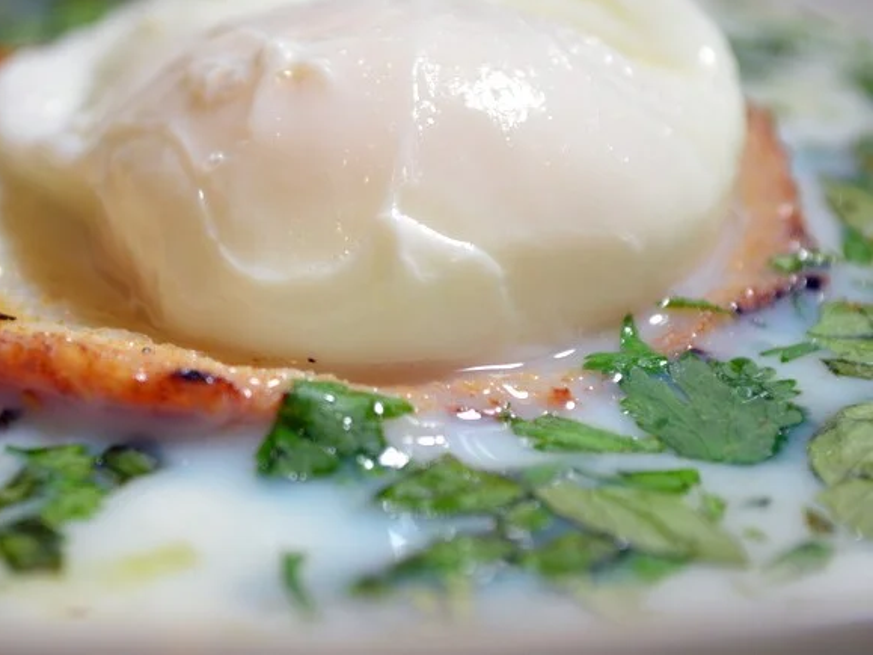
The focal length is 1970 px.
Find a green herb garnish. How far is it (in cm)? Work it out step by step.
Position in the image: (703, 402)
Edge pixels: (585, 361), (801, 423)
Apparent span = √((801 − 585)² + (423 − 361)²) = 225 px
Actual span ≈ 2.0 cm
Depth = focal length × actual span / apparent span = 1970 × 2.0 / 225 = 17.5 cm
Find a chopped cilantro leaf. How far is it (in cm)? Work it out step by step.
Position in the image: (644, 521)
Edge pixels: (537, 489), (745, 554)
Apparent span = √((745 − 537)² + (554 − 489)²) = 218 px
Actual span ≈ 1.8 cm
Depth = focal length × actual span / apparent span = 1970 × 1.8 / 218 = 16.3 cm
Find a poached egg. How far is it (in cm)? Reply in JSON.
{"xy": [385, 148], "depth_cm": 17.8}
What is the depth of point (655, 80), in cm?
19.2
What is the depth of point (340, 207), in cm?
17.7
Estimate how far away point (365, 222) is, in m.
0.177
